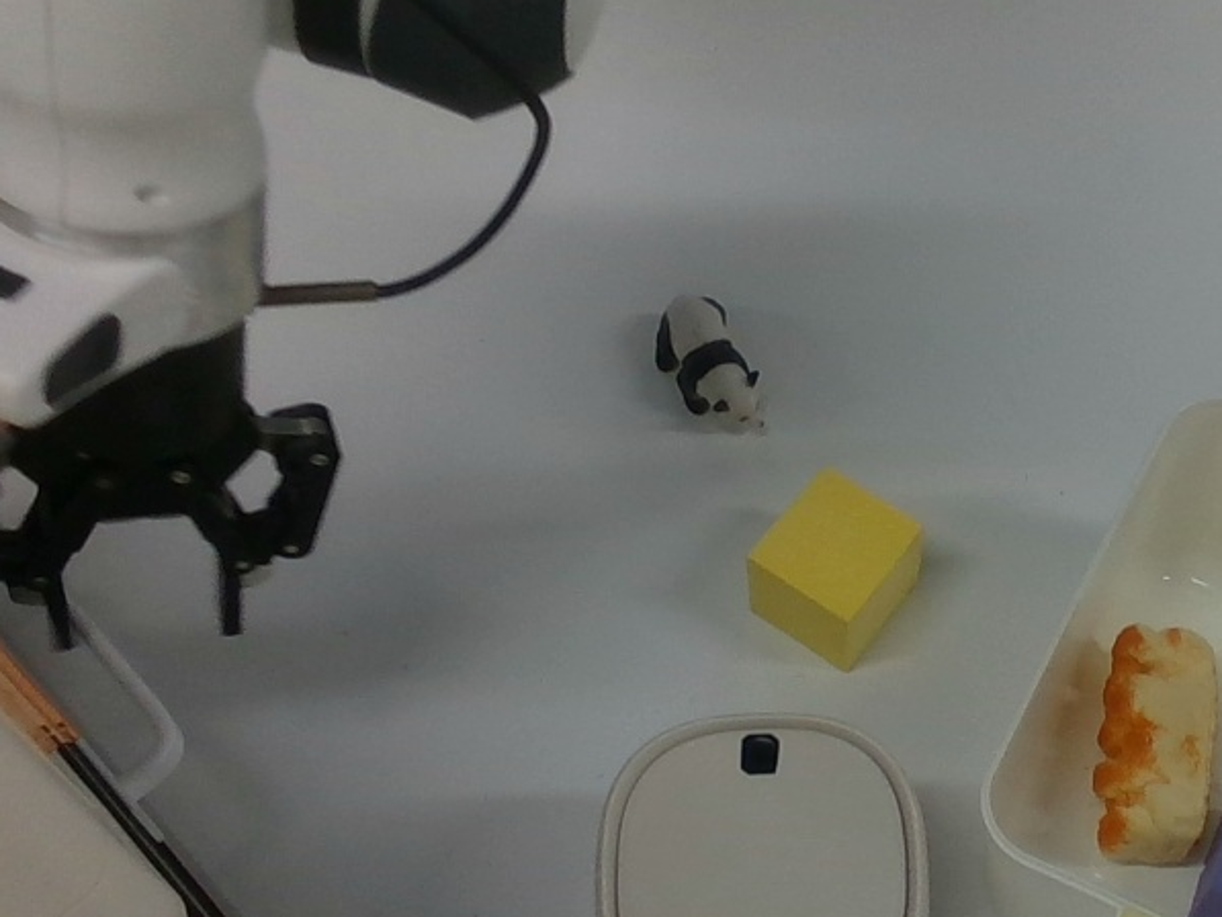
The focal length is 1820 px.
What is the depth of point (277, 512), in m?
0.72
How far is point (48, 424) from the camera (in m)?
0.61
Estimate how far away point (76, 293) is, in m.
0.55
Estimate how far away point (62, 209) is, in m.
0.54
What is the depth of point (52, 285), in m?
0.54
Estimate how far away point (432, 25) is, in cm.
57.2
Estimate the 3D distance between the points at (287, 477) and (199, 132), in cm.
17.6
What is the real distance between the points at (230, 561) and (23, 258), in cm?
18.3
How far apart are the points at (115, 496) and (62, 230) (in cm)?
13.5
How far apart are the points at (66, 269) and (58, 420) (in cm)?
8.0
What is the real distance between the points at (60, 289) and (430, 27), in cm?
13.8
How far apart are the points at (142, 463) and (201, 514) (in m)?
0.06
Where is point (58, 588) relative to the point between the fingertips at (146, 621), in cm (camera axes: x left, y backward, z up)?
1.5, 4.4, 1.2
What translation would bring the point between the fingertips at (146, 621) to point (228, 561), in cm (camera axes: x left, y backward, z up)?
-4.2, 2.6, 2.3
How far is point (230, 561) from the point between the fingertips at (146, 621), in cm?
5.5
